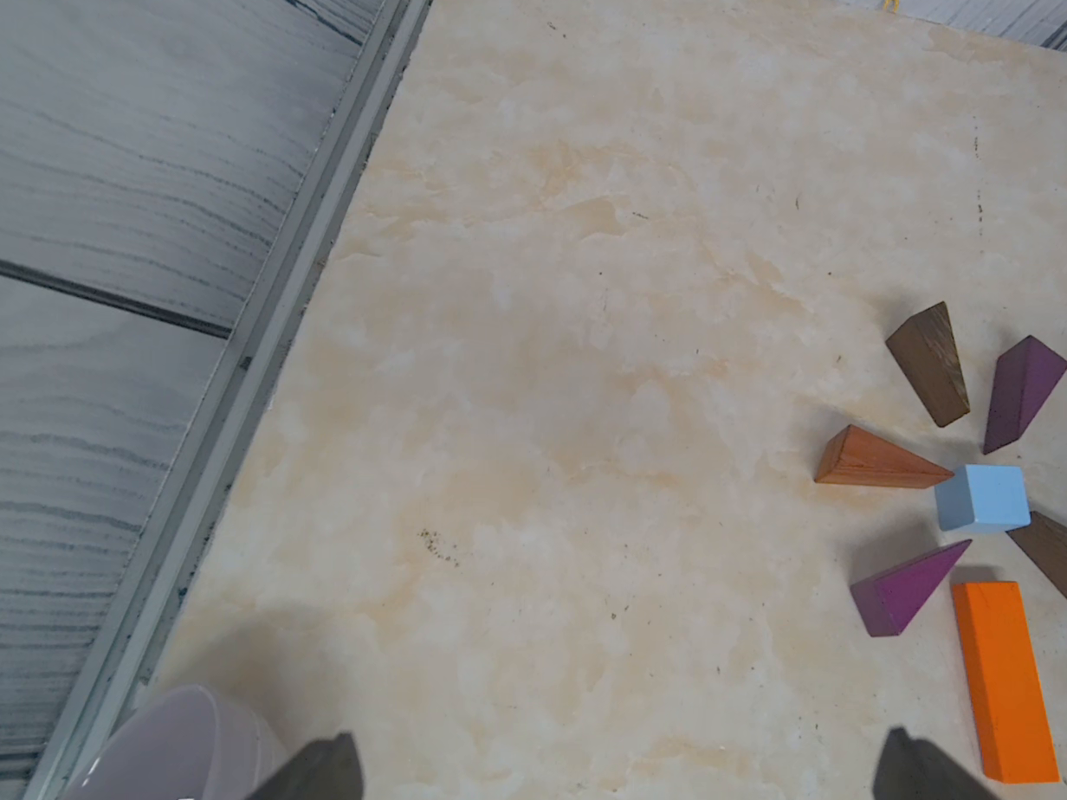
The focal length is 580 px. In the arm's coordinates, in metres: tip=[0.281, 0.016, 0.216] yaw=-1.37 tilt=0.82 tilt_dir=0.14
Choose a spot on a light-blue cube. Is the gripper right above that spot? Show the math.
Light-blue cube: at (983, 496)
Spot straight below the gripper: (575, 688)
Error right in the image ≈ 0.207 m
Error up in the image ≈ 0.086 m
Image right, in the arm's axes = (cos(yaw), sin(yaw)) = (cos(-1.37), sin(-1.37)) = (0.199, -0.980)
Image up, in the arm's axes = (-sin(yaw), cos(yaw)) = (0.980, 0.199)
Move = error right × image right + error up × image up = 0.207 × (0.199, -0.980) + 0.086 × (0.980, 0.199) = (0.125, -0.186) m
Goal = tip + move = (0.281, 0.016) + (0.125, -0.186) = (0.406, -0.170) m
Length of the move = √(0.125² + (-0.186)²) = 0.224 m
Lined up (within 0.02 m)? 0.224 ≥ 0.02, so no
